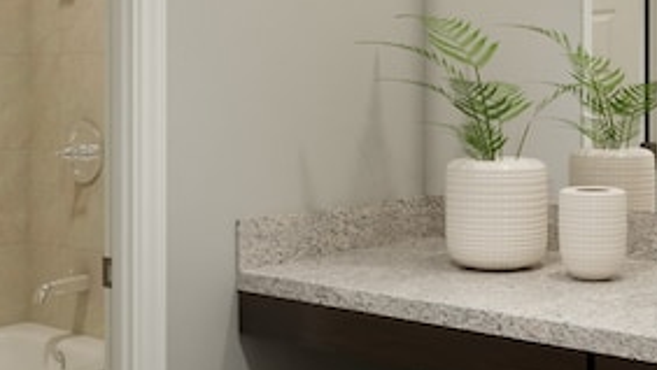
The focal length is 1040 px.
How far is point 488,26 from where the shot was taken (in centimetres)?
222

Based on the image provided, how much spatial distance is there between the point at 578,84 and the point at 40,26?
2185 millimetres

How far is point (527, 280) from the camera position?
6.17ft

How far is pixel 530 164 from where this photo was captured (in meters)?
1.97

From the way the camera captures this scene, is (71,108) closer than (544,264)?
No

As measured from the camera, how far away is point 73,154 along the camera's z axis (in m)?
3.51

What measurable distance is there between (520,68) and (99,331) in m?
1.89

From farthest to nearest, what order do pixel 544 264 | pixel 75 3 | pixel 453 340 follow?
1. pixel 75 3
2. pixel 544 264
3. pixel 453 340

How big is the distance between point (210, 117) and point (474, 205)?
0.51 metres

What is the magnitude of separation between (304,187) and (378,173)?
8.8 inches

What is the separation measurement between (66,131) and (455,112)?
171 cm

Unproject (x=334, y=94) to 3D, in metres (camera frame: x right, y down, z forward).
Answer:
(0.01, -0.19, 2.15)

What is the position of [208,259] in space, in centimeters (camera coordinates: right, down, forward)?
(-22, 13, 197)

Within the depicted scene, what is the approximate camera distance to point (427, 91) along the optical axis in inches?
92.5

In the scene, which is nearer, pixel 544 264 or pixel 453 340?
pixel 453 340

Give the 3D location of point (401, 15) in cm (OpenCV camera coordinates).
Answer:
(16, -38, 229)

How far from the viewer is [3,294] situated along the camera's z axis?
3710 millimetres

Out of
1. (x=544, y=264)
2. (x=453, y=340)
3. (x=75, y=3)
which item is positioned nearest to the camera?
(x=453, y=340)

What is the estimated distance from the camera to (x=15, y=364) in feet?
11.9

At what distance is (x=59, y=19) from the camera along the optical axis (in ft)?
11.7

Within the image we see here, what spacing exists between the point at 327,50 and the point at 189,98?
0.36 meters

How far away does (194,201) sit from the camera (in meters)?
1.92
